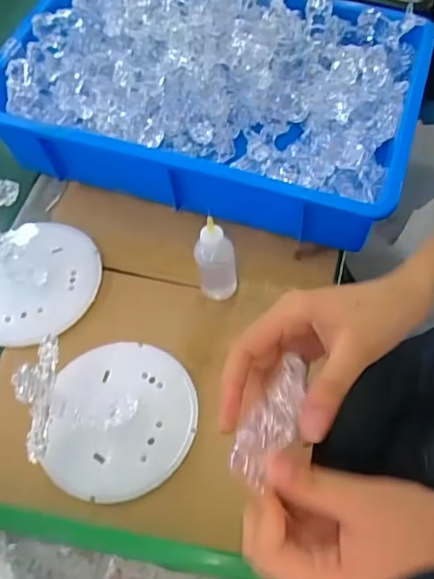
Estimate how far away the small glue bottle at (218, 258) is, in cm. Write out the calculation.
Opposite edges: (207, 216), (222, 301)
Actual size ≈ 7.6 cm
Size in pixels = √((222 - 207)² + (301 - 216)²) = 86 px
Focal length ≈ 520 px
Depth = focal length · actual size / size in pixels = 520 · 7.6 / 86 = 46.0 cm
